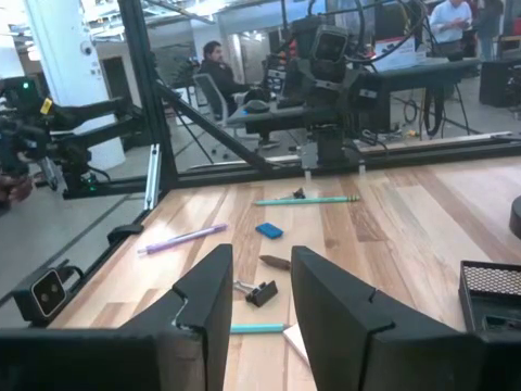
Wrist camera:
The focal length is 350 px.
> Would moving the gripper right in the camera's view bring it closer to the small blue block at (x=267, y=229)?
yes
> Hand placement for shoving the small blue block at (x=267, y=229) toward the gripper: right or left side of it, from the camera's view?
right
